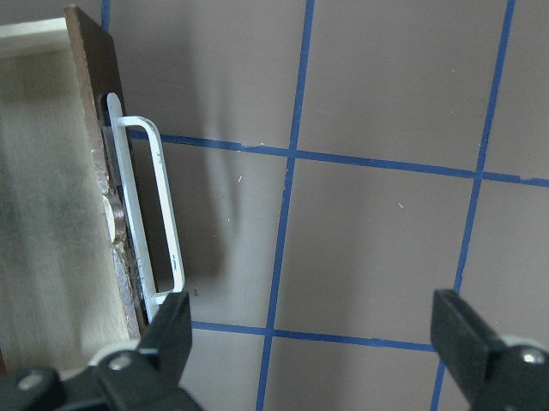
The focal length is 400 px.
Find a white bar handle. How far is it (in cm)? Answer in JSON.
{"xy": [141, 256], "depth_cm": 34.4}
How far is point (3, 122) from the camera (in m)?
0.375
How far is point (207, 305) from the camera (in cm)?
51.8
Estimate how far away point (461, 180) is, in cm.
50.2
